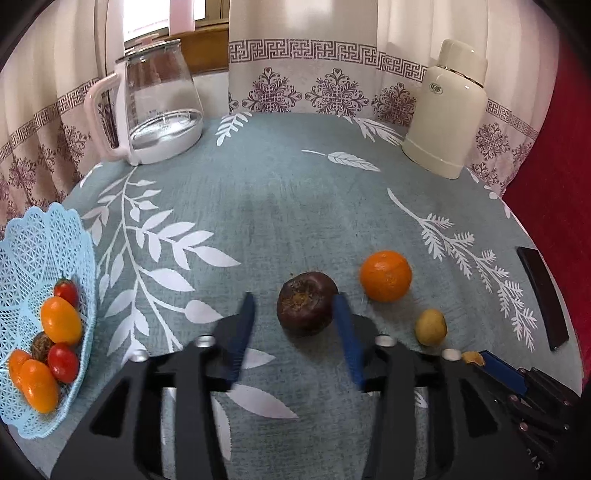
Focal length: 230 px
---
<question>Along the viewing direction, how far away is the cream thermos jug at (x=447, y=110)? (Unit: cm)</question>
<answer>24.9</answer>
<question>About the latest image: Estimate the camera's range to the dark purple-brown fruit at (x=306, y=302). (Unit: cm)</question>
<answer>11.2</answer>
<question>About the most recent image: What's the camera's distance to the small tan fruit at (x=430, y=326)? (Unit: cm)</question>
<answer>13.1</answer>
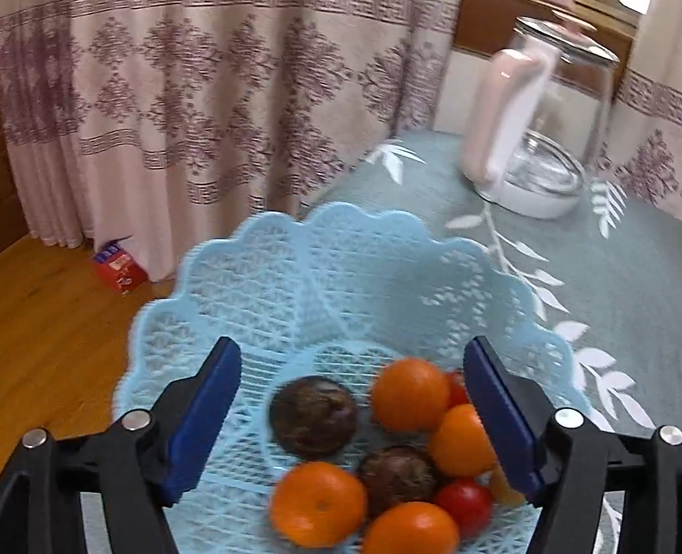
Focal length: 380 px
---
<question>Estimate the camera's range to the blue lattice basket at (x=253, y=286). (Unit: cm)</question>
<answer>19.7</answer>
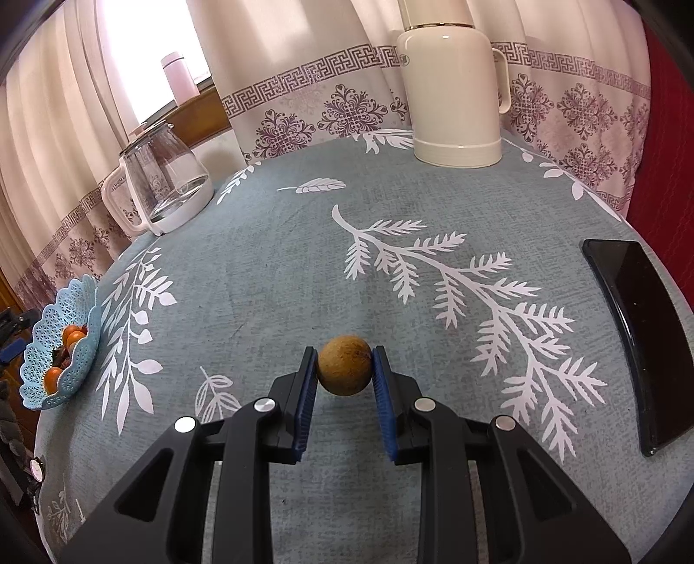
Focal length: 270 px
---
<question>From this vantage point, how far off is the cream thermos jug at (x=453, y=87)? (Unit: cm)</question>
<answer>21.8</answer>
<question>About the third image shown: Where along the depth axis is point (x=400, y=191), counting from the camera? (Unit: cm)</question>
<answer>25.9</answer>
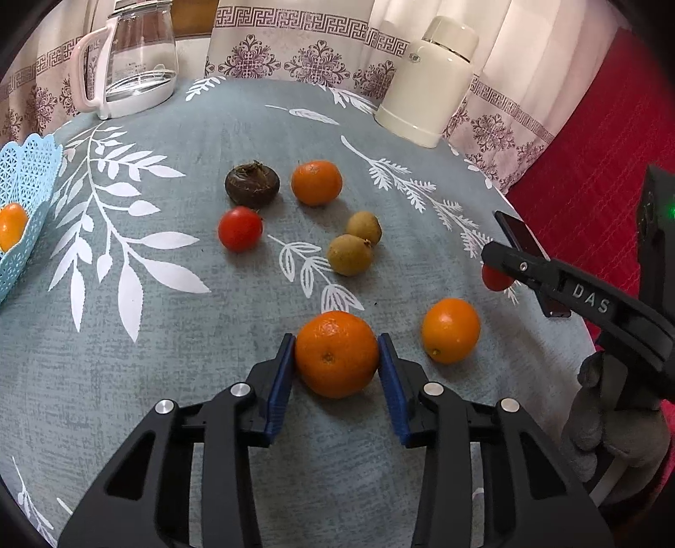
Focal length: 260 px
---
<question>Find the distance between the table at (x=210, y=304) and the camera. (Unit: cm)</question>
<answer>13.0</answer>
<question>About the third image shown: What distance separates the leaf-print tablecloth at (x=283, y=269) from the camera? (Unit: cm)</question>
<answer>22.0</answer>
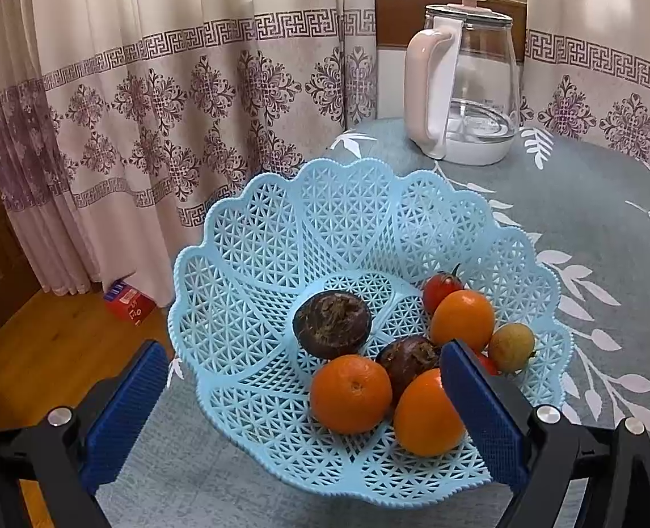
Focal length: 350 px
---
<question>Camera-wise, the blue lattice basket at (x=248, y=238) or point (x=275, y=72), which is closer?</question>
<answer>blue lattice basket at (x=248, y=238)</answer>
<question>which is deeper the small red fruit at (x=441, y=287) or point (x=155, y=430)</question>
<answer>small red fruit at (x=441, y=287)</answer>
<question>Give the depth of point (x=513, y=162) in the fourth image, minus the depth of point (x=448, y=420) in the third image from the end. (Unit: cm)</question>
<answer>70.5</answer>
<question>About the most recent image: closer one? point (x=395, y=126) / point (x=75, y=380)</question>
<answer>point (x=395, y=126)</answer>
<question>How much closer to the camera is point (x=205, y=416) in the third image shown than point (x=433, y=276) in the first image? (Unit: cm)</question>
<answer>4.1</answer>
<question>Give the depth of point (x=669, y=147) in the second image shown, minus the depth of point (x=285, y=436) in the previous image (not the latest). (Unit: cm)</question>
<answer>29.4</answer>
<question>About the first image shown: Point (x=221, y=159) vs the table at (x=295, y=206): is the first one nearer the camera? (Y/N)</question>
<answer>N</answer>
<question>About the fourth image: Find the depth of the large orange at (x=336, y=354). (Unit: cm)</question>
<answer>10.2</answer>
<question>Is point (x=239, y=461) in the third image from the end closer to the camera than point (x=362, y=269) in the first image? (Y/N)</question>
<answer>Y</answer>
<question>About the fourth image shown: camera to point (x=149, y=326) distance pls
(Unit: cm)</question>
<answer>11.1</answer>
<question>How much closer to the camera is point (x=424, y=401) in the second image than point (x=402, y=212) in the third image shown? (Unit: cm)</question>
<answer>6.1</answer>
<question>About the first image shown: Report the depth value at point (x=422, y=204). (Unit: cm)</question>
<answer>24.8</answer>
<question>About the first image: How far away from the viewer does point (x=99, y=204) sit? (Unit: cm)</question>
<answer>21.4</answer>
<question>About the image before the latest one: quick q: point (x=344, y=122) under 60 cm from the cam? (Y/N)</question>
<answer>Y</answer>
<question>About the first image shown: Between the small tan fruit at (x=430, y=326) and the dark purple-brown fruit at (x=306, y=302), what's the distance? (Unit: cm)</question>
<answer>9.6</answer>
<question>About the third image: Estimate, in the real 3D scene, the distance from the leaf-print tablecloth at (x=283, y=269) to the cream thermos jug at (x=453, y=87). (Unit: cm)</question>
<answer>27.1</answer>
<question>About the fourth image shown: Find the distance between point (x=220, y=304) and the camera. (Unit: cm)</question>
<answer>13.2</answer>
